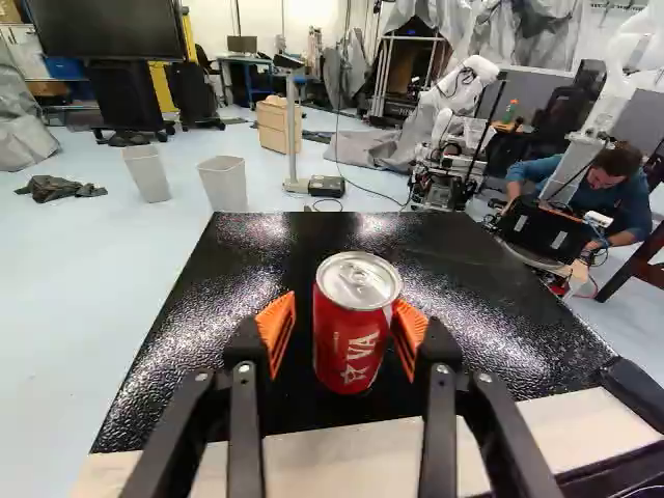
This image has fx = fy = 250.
How far apart, point to point, are the red drink can located at (349, 338) and the surface at (501, 127)?
Options: 5.946 meters | 1.373 meters | 2.858 meters
=> 2.858 meters
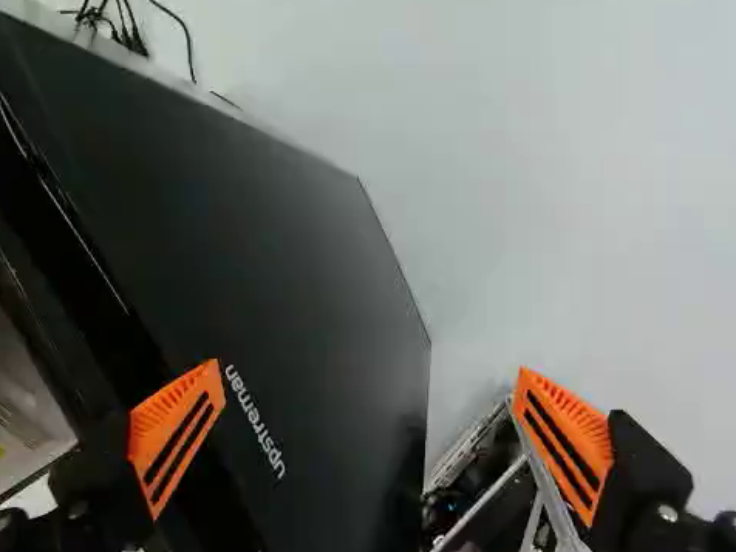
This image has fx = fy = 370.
How far apart, point to point, are the floor located at (606, 139) and the surface at (500, 255)?
Options: 0.325 meters | 0.168 meters | 0.087 meters
=> 0.325 meters
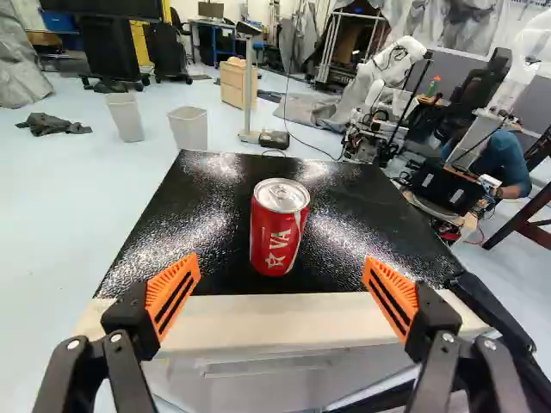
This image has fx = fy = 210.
How far apart, point to point, are the surface at (309, 233) and the crumpled dark cloth located at (52, 125)?
Options: 0.355 meters | 0.718 meters | 2.931 meters | 1.450 meters
=> 2.931 meters
